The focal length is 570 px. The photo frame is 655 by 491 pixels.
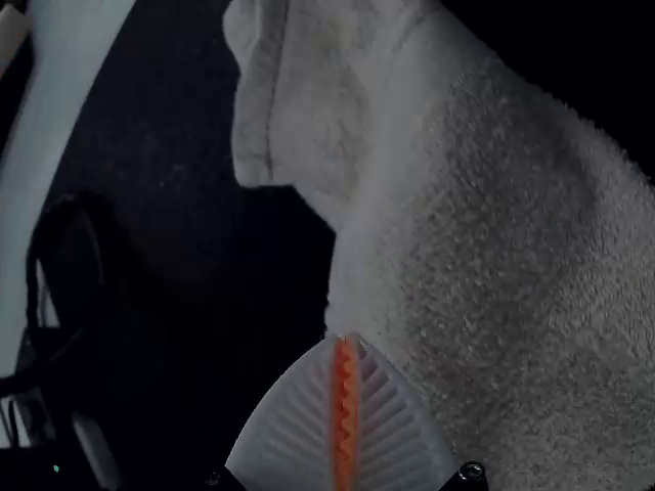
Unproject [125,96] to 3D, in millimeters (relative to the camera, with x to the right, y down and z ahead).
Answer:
(-158, -120, 385)

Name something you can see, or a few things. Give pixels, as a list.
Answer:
- towel [490, 247]

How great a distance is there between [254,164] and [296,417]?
0.381 ft

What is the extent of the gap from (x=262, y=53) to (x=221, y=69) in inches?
5.33

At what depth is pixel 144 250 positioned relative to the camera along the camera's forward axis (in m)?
0.345

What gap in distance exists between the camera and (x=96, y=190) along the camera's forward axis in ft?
1.319

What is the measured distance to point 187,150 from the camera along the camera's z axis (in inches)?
12.65

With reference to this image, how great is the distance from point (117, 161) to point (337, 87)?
0.832 feet

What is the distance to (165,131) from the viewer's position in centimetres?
34.1

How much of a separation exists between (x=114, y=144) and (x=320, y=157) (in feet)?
0.837

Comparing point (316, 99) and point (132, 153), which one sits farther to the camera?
point (132, 153)

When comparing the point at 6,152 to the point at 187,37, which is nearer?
the point at 187,37

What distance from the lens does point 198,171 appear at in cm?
31.3

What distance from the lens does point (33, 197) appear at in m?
0.556

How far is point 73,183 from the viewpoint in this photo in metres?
0.436

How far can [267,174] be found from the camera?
208mm

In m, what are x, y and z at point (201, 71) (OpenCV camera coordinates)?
(-0.082, -0.113, 0.322)

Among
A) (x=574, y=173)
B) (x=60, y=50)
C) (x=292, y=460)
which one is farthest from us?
(x=60, y=50)
